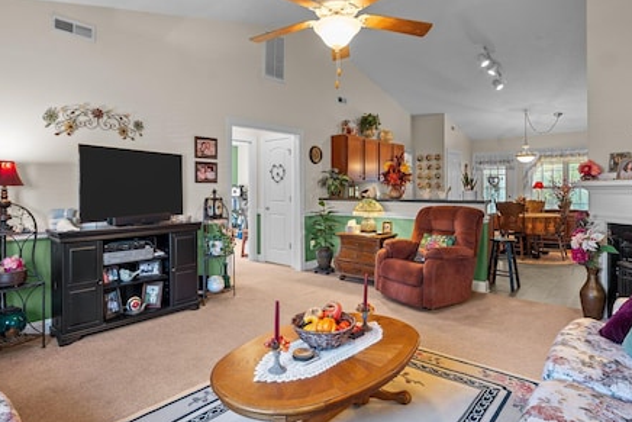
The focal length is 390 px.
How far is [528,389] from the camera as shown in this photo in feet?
8.01

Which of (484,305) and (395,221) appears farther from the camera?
(395,221)

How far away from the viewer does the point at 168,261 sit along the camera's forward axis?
12.8 feet

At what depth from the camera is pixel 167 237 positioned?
400cm

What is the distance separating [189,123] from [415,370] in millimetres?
3377

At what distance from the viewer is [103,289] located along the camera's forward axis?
3.46 meters

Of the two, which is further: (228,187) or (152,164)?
(228,187)

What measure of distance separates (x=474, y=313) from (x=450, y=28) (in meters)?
3.48

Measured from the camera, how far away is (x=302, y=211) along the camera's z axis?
574cm

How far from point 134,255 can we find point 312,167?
295 cm

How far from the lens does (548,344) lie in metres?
3.13

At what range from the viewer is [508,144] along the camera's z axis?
9282 millimetres

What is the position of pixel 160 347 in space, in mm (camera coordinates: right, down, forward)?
(-1229, 1062, 3131)

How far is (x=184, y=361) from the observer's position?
113 inches

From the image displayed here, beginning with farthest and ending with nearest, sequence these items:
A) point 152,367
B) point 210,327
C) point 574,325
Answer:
point 210,327, point 152,367, point 574,325

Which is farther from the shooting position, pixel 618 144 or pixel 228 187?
pixel 228 187

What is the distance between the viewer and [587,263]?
3584 millimetres

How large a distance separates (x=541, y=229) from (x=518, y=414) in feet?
17.4

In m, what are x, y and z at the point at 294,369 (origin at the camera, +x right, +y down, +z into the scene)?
(-0.10, 0.70, 1.79)

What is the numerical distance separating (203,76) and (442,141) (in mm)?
5085

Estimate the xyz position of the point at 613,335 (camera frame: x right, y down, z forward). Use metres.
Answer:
(1.54, 0.64, 2.09)

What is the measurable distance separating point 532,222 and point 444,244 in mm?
3346

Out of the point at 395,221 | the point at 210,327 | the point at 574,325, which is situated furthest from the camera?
the point at 395,221
